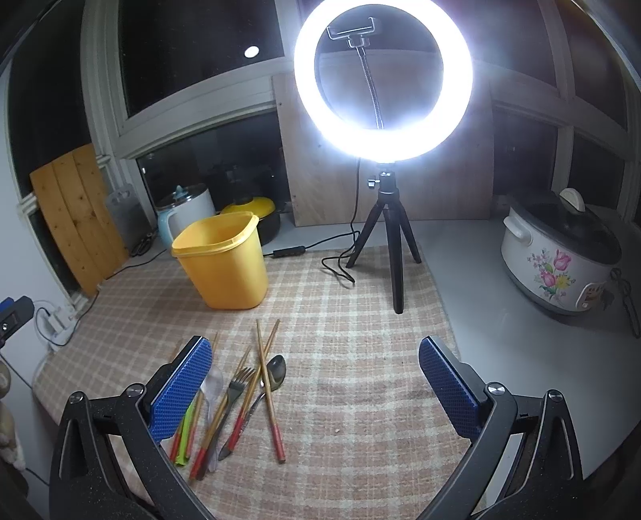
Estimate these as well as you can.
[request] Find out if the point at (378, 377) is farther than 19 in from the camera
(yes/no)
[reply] No
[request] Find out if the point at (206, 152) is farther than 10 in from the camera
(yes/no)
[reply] Yes
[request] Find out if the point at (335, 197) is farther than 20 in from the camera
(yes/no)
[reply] Yes
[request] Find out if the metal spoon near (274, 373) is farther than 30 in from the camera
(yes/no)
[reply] No
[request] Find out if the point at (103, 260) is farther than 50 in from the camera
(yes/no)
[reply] No
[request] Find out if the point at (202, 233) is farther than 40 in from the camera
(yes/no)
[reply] No
